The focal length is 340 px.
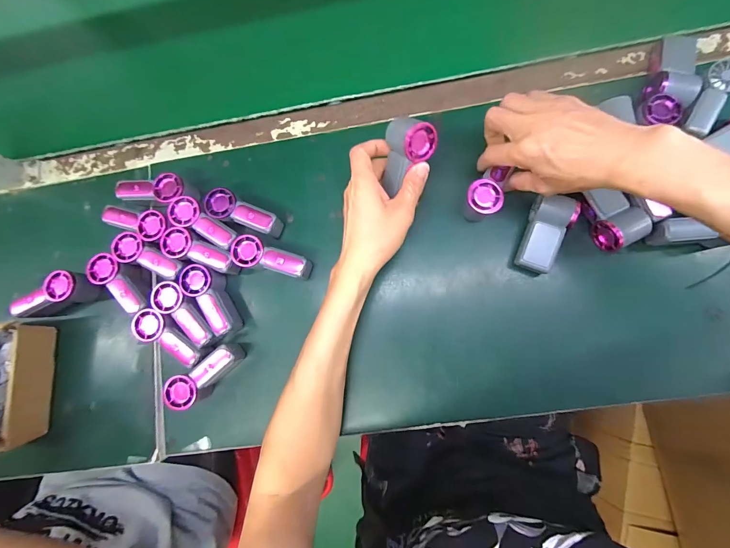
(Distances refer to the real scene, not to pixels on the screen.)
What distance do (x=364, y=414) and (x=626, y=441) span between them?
0.62 m

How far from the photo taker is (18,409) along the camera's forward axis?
402 mm

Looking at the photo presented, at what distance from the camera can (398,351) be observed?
1.403 ft

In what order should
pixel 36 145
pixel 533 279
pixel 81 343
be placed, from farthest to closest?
pixel 36 145, pixel 81 343, pixel 533 279

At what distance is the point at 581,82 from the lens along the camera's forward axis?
44.8cm

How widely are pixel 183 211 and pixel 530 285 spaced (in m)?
0.44

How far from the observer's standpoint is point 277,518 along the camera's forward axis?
30.8cm

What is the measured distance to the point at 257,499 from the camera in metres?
0.34

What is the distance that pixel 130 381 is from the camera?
0.44 metres

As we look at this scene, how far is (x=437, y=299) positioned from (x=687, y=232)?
273 millimetres

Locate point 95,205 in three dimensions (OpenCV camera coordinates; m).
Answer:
(-0.402, -0.102, 0.505)

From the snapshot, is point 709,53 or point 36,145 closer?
point 709,53

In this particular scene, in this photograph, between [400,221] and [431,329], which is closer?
[400,221]

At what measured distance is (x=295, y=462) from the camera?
0.34m

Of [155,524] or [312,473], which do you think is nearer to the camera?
[312,473]

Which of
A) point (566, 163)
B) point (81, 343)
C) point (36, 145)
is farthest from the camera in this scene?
point (36, 145)

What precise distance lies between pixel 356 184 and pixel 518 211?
21.8 cm

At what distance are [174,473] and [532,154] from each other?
0.70 meters

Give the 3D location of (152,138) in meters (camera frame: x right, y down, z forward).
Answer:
(-0.313, -0.200, 0.499)

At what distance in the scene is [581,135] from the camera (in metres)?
0.31

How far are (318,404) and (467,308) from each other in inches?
8.26

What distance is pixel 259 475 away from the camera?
345 millimetres

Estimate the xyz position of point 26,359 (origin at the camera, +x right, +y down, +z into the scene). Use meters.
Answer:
(-0.414, 0.104, 0.414)
